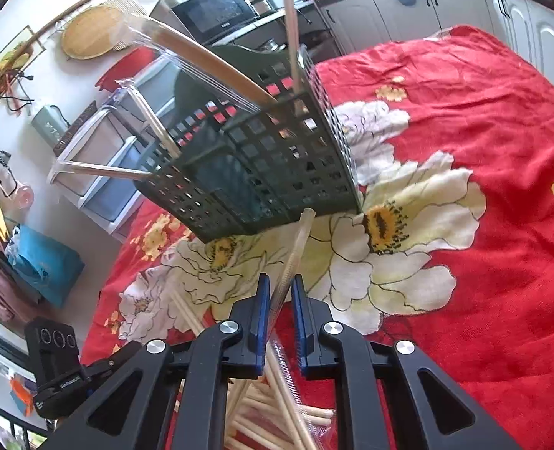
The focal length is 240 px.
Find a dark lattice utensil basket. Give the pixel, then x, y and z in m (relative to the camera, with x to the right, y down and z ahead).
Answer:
(266,162), at (-0.007, -0.042, 0.156)

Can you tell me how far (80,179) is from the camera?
0.618 m

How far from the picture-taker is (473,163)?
13.1 centimetres

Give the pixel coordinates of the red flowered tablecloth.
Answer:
(493,162)

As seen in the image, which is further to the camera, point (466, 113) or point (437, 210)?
point (466, 113)

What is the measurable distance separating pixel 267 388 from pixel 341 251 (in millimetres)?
110

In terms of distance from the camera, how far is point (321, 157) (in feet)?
0.479

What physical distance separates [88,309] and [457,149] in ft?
4.584

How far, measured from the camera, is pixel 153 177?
0.597 ft

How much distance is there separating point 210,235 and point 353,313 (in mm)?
163

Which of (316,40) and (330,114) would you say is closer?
(330,114)

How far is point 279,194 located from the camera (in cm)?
18.0

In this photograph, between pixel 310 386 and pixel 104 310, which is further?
pixel 104 310

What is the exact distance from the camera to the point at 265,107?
0.400 ft

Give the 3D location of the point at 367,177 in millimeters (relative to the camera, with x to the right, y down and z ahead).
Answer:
(78, -41, 190)

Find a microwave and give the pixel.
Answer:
(213, 10)

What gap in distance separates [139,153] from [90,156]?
0.210 metres

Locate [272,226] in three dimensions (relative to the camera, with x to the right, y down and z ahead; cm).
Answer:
(-0.4, 0.1, 20.6)

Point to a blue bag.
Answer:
(44,262)

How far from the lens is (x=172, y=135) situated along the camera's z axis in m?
0.225

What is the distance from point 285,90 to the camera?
6.84 inches
